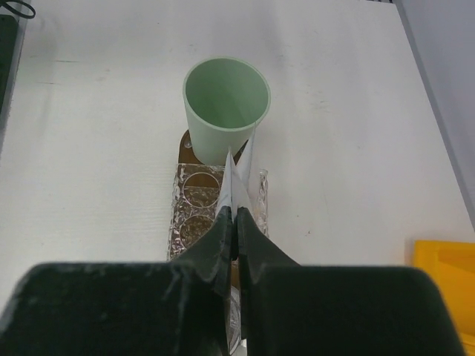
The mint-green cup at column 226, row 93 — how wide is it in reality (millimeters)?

roughly 83mm

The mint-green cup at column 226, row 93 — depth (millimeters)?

roughly 342mm

